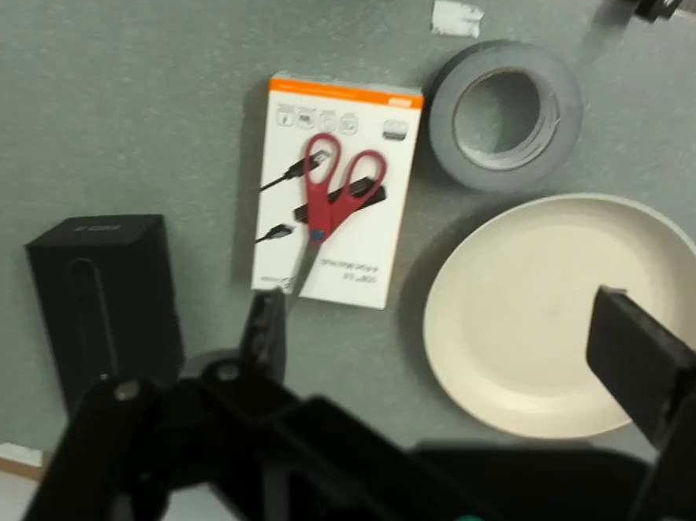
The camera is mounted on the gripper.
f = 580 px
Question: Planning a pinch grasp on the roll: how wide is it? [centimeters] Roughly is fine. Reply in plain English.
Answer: A gripper closing on the roll needs an opening of about 12 centimetres.

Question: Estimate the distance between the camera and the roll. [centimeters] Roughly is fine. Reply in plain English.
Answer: The camera is separated from the roll by 48 centimetres.

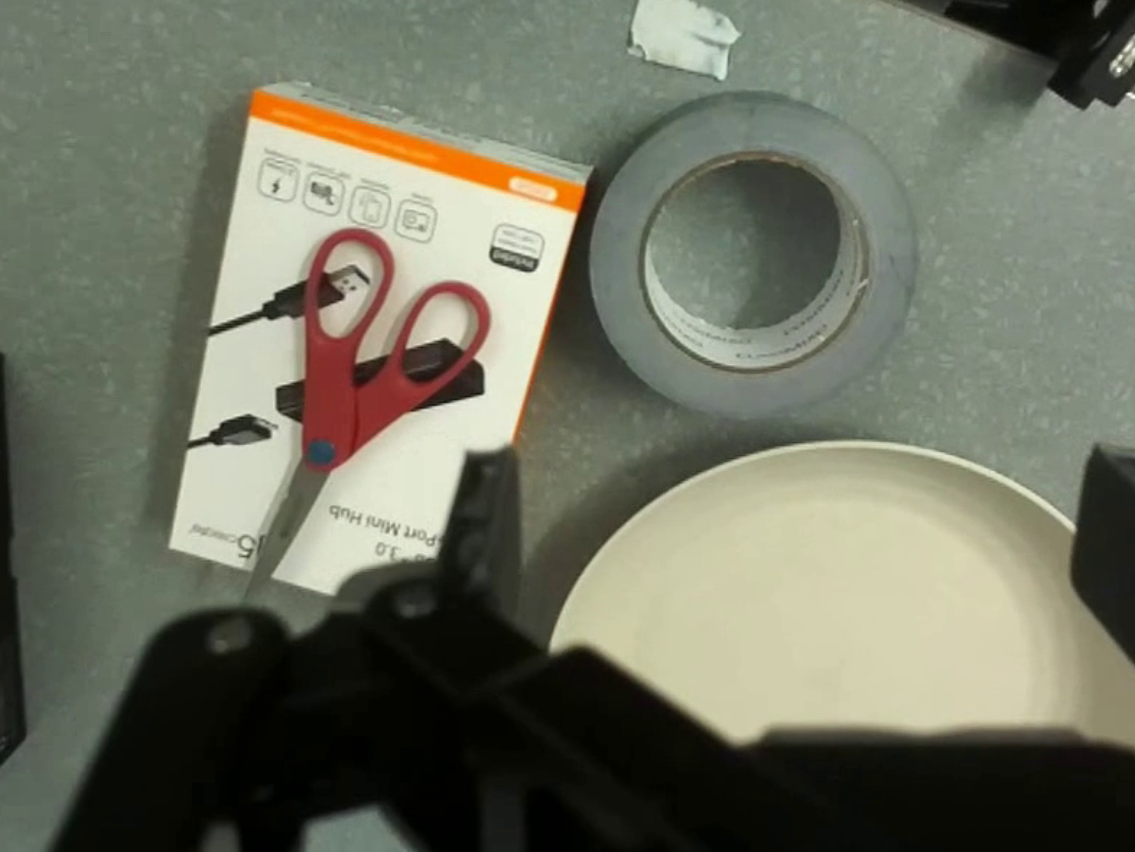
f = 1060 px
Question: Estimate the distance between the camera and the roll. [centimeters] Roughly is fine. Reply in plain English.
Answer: The camera is separated from the roll by 40 centimetres.

